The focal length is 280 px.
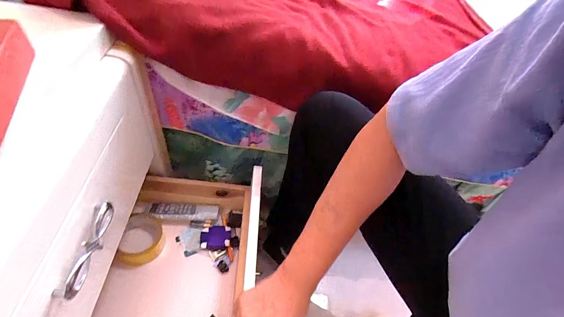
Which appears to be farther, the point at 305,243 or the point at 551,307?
the point at 305,243

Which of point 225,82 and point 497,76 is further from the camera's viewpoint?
point 225,82

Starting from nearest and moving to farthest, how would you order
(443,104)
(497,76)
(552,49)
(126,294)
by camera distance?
(552,49), (497,76), (443,104), (126,294)

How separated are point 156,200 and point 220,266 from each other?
7.94 inches

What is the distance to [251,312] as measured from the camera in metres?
0.323

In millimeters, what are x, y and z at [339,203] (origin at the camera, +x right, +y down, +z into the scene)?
(66, 52, 319)

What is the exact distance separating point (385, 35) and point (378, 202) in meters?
0.356

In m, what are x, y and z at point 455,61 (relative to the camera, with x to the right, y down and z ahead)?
(0.153, -0.085, 0.244)

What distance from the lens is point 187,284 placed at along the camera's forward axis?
21.25 inches

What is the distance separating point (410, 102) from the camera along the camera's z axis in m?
0.265

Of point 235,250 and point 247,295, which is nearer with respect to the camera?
point 247,295

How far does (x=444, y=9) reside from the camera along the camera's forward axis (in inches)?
29.50

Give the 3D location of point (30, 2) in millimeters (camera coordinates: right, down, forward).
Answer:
(-338, -210, 374)

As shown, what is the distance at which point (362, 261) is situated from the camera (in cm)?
69.7

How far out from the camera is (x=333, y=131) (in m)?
0.476

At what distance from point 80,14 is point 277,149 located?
37.3cm

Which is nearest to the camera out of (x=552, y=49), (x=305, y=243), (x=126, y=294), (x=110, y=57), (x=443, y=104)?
(x=552, y=49)

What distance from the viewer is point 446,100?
0.232 metres

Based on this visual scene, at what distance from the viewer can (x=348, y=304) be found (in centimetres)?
68.4

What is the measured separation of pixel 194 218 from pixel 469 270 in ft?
1.637

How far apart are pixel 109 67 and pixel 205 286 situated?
0.415 meters

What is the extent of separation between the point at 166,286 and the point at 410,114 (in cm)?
52.1

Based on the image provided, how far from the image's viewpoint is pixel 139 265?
53.6cm
